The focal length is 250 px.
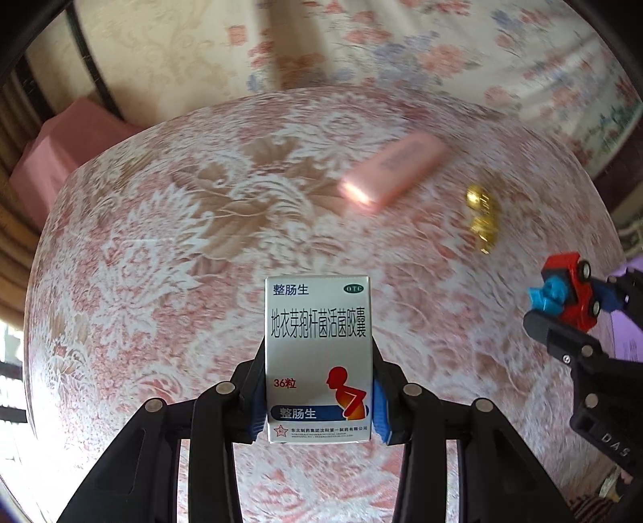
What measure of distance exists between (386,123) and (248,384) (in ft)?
1.180

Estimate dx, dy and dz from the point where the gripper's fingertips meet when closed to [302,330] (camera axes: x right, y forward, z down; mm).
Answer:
(-6, -36, -14)

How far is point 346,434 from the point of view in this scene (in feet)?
0.278

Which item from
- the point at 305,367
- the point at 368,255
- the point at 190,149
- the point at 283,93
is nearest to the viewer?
the point at 305,367

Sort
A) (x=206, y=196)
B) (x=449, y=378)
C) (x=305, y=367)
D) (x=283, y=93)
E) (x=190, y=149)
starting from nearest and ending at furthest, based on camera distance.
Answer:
(x=305, y=367) → (x=449, y=378) → (x=206, y=196) → (x=190, y=149) → (x=283, y=93)

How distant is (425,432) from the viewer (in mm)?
56

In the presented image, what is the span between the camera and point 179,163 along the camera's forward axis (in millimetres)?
282

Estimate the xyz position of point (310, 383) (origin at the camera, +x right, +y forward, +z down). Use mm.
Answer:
(-3, 89, 41)

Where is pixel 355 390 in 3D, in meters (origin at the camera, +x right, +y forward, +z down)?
(0.015, 0.088, 0.044)

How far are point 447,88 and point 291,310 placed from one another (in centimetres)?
76.7

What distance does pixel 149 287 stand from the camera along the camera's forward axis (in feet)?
0.718

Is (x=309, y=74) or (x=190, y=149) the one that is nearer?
(x=190, y=149)

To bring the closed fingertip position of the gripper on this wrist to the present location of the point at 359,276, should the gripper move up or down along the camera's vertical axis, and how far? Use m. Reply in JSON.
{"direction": "up", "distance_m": 0.035}

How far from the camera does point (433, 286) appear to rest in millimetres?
208

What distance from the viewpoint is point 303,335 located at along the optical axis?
0.308ft

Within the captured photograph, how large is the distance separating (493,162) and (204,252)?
0.406m

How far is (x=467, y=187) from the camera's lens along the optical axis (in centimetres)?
25.0

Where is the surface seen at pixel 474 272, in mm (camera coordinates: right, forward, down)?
(155, 209, -4)

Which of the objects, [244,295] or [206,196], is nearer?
[244,295]

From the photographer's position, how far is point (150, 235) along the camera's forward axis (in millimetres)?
241

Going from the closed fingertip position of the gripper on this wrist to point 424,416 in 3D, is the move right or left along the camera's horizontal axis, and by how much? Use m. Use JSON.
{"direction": "right", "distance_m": 0.033}

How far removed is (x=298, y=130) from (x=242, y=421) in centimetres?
33.3

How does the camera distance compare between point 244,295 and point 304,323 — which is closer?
point 304,323

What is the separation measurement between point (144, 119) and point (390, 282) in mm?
909

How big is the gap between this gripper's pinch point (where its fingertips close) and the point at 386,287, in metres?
0.103

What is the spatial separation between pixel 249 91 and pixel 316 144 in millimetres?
413

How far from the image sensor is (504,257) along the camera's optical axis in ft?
0.703
